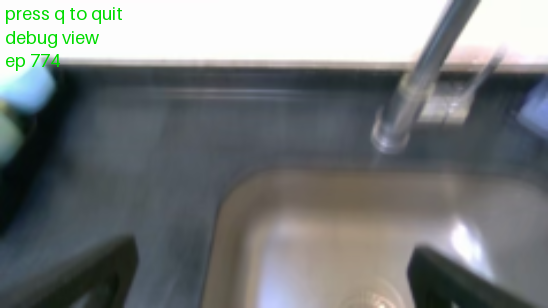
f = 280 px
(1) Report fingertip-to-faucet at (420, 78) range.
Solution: 27.4 cm
